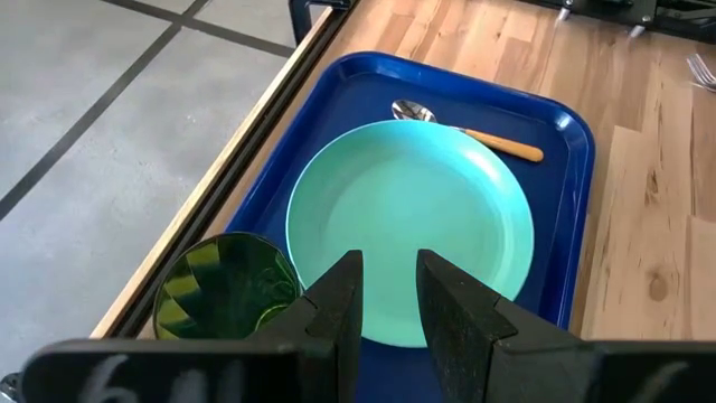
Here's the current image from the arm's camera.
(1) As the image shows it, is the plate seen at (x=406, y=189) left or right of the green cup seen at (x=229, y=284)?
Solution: right
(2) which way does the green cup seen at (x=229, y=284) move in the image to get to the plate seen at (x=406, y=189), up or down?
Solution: up
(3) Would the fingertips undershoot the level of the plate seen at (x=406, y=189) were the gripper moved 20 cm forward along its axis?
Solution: yes
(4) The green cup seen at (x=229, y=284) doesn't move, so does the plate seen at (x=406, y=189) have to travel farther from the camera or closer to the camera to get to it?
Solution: closer
